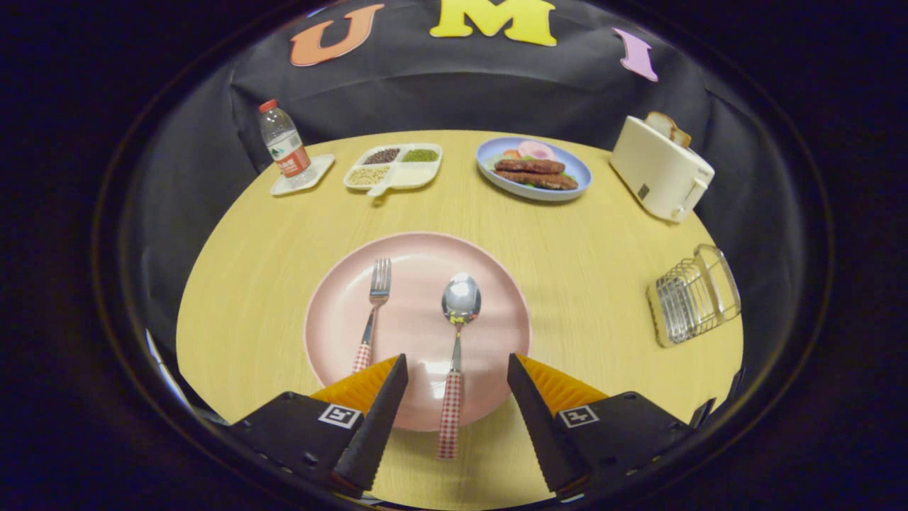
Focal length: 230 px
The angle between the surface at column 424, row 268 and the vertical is 85 deg.
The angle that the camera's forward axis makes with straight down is 35 deg.
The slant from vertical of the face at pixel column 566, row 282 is 90 deg.
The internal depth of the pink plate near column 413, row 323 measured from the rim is 2.2 centimetres.
